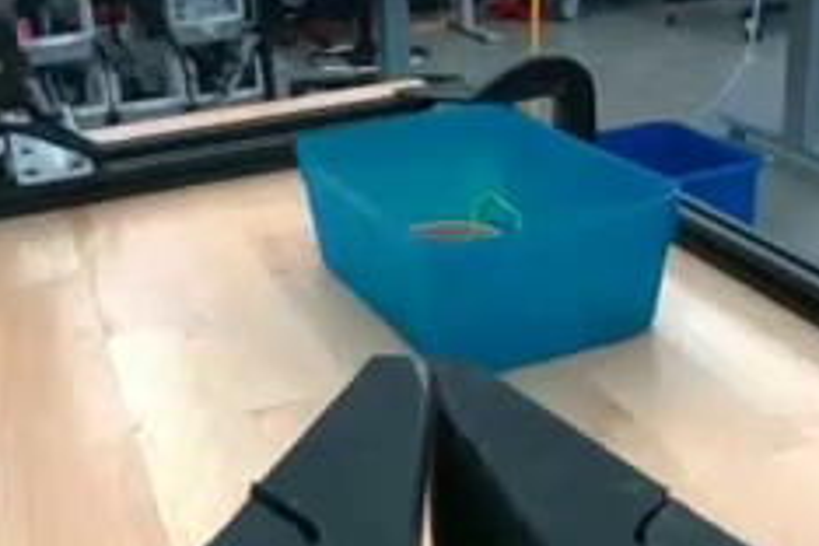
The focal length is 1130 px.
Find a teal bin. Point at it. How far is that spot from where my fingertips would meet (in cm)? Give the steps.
Where the fingertips would meet: pixel (413, 399), depth ≈ 10.9 cm
Teal bin: pixel (533, 232), depth ≈ 47.2 cm
Ahead = object depth − fingertip depth = 47.2 − 10.9 = 36.3 cm
Right of the fingertips ≈ 8.5 cm
Down from the fingertips ≈ -0.8 cm
Total distance = √(ahead² + right² + down²) = √(36.3² + 8.5² + (-0.8)²) = 37.3 cm
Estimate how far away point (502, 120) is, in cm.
63.7
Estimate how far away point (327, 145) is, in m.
0.615
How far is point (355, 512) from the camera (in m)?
0.071
